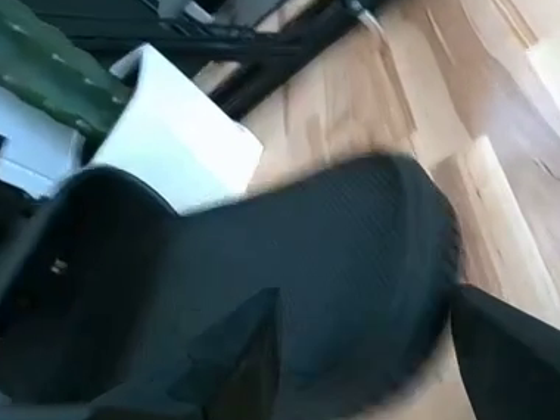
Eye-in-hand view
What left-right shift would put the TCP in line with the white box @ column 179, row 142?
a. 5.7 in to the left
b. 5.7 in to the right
a
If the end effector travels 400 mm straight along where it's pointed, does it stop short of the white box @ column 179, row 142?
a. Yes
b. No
b
